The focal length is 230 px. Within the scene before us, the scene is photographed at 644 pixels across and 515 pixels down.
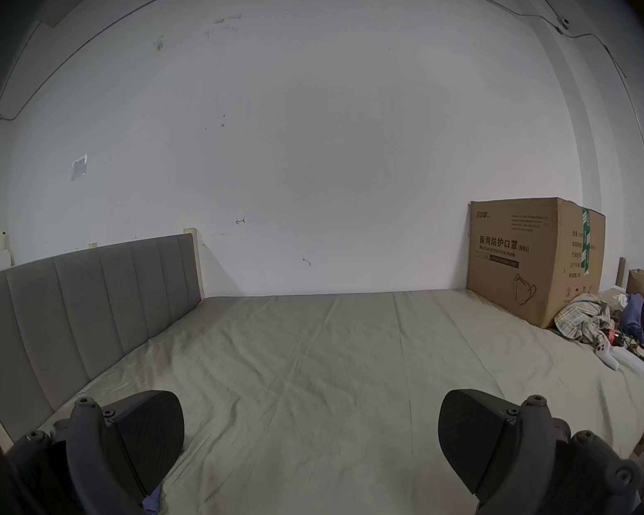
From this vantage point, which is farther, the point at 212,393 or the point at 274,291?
the point at 274,291

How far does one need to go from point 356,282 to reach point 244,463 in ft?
3.286

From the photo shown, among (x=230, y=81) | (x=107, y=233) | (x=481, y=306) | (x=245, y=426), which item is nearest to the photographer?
(x=245, y=426)

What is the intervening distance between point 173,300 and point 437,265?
1.320 metres

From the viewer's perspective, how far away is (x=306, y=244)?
1.164 m

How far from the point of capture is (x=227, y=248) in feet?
3.807

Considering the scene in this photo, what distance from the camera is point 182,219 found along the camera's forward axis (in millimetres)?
1129

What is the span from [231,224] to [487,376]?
1.218 metres

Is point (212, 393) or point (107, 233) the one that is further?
point (107, 233)

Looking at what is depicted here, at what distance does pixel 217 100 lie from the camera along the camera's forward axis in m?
1.035

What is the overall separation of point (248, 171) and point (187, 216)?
41.6cm

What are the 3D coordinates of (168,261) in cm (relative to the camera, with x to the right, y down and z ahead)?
(-64.6, 0.6, 85.3)

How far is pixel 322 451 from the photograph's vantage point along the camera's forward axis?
28.9 centimetres

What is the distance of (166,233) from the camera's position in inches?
44.71

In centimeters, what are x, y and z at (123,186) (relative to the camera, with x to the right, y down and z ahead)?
(-123.5, -47.9, 108.3)

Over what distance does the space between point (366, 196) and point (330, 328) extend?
68.5 cm

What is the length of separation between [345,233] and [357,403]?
860 millimetres

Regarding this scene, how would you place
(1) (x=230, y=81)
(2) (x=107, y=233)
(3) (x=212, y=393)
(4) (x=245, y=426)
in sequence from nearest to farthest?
(4) (x=245, y=426) < (3) (x=212, y=393) < (1) (x=230, y=81) < (2) (x=107, y=233)

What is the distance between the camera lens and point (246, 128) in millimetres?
1070

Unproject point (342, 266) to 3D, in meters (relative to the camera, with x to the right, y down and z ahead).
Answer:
(0.102, 0.045, 1.180)

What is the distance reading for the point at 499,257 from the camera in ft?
2.990

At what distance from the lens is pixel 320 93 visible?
104.4 cm

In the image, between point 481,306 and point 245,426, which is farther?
point 481,306
